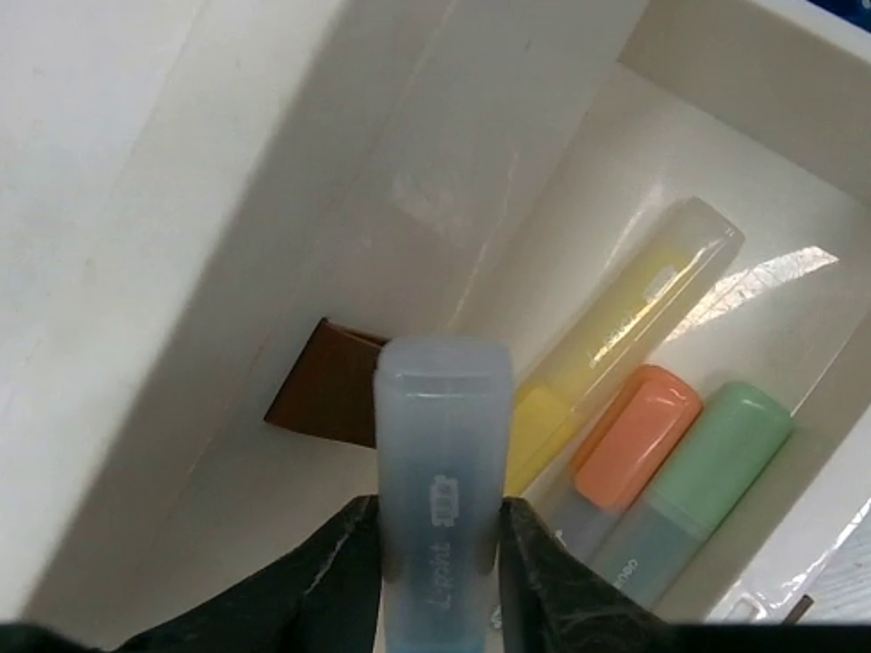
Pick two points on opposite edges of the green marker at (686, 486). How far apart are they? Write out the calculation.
True size: about 2.2 cm
Edge pixels: (662, 467), (723, 516)
Apparent size = sqrt((723 - 662)^2 + (516 - 467)^2) = 78 px
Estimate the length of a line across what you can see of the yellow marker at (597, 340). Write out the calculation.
True size: about 2.4 cm
Edge pixels: (576, 322), (633, 370)
Apparent size = sqrt((633 - 576)^2 + (370 - 322)^2) = 75 px
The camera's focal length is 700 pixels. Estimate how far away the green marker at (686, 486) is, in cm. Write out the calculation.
Distance = focal length * true size / apparent size = 700 * 2.2 / 78 = 19.7 cm
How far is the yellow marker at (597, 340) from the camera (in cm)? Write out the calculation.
Distance = focal length * true size / apparent size = 700 * 2.4 / 75 = 22.4 cm
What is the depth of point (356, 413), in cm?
13.5
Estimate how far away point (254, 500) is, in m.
0.133
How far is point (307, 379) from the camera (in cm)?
11.8
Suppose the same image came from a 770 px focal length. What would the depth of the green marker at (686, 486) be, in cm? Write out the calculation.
Distance = focal length * true size / apparent size = 770 * 2.2 / 78 = 21.7 cm
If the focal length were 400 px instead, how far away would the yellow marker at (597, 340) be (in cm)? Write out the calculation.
Distance = focal length * true size / apparent size = 400 * 2.4 / 75 = 12.8 cm
